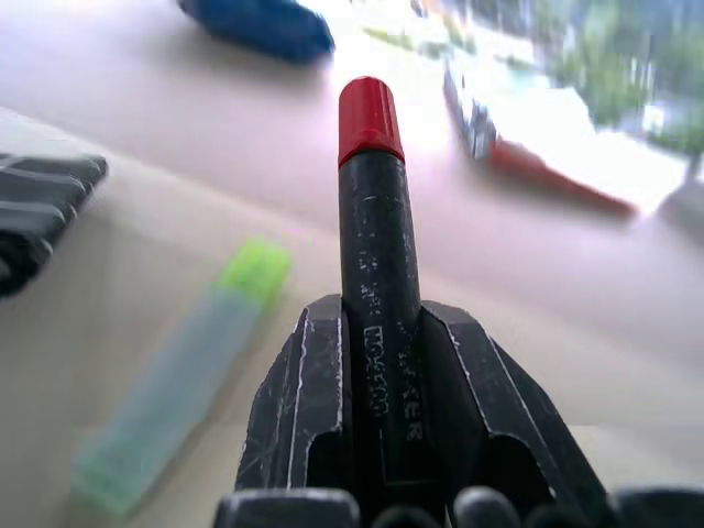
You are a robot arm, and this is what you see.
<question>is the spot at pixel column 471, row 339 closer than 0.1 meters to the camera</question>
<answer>yep</answer>
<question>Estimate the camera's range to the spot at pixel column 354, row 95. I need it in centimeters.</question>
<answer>The camera is 12.4 centimeters from the spot at pixel column 354, row 95.</answer>
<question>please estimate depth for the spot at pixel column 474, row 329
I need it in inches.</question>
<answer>Depth: 2.9 inches.</answer>
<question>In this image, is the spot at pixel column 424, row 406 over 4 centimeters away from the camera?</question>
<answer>yep</answer>
